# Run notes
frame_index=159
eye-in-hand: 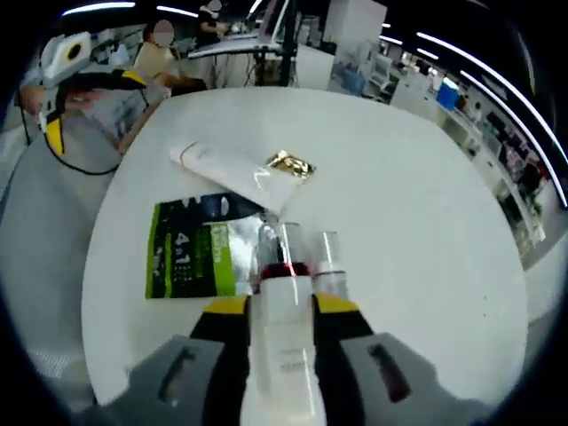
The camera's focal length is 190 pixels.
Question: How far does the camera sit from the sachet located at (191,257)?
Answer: 16.4 cm.

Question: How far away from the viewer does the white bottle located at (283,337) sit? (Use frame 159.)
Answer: 10.7 cm.

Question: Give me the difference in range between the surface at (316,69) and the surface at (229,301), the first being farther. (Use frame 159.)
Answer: 139.4 cm.

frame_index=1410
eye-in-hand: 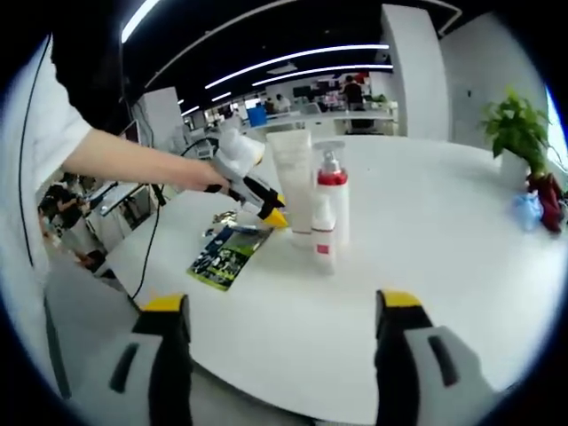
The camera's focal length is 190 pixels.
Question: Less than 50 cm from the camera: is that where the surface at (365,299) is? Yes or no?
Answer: Yes.

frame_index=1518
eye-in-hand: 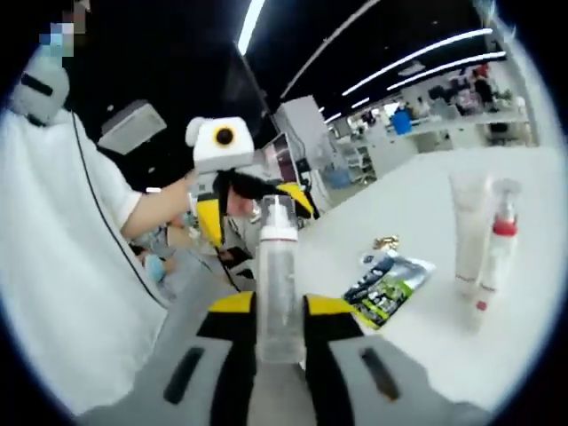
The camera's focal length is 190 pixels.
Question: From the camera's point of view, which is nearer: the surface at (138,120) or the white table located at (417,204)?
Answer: The white table located at (417,204).

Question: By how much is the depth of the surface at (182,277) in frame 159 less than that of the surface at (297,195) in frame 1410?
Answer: 10.8 cm.

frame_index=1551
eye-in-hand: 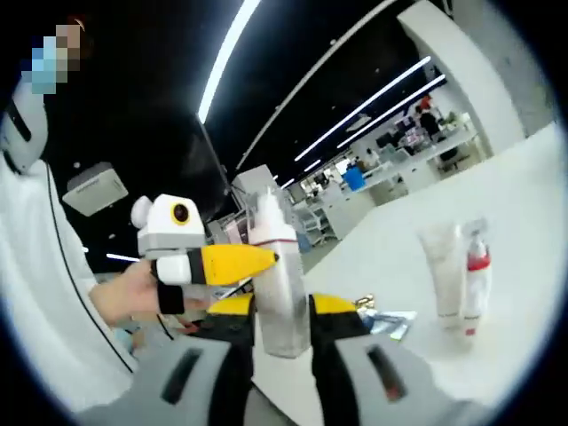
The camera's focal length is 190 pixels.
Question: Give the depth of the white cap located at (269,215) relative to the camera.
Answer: 12.6 cm.

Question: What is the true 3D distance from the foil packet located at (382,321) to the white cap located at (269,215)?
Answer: 34.3 cm.

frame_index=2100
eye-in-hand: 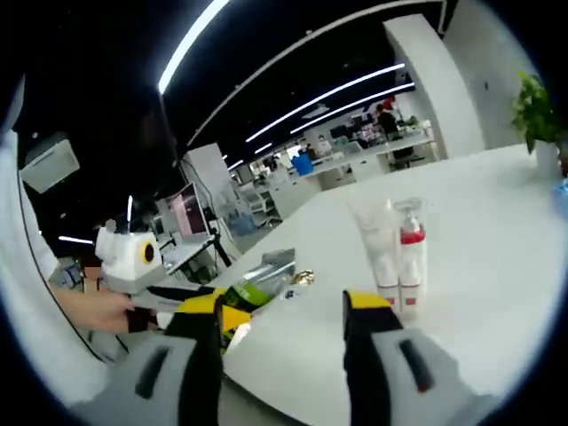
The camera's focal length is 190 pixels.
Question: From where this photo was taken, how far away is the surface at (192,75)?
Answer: 200.5 cm.

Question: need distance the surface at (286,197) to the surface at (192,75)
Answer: 258.8 cm.

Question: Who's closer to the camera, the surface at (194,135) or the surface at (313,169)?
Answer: The surface at (313,169).

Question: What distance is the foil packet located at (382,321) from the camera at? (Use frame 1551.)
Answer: 28.6 cm.

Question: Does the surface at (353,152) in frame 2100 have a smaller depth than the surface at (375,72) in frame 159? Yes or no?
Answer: No.

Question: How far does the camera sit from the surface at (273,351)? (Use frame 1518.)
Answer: 8.7 cm.

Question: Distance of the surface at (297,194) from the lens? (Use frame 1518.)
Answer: 17.1 cm.

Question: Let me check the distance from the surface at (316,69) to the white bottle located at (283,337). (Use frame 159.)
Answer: 211.3 cm.

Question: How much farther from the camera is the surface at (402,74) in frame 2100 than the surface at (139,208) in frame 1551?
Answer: 326.6 cm.

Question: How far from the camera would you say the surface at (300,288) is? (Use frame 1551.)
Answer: 11.6 cm.

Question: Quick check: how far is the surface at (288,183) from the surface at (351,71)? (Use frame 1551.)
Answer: 404.8 cm.

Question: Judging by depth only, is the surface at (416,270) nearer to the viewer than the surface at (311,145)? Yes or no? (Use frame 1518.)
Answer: Yes.

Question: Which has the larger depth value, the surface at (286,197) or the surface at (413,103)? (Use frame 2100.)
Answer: The surface at (413,103).

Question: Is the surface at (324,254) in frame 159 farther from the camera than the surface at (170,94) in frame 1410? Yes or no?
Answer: No.

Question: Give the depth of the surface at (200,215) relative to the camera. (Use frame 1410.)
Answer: 49.2 cm.

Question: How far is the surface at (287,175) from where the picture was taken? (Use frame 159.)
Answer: 21.9 cm.

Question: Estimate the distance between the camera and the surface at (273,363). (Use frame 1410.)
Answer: 15.5 cm.

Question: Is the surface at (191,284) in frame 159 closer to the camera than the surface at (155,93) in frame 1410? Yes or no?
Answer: Yes.

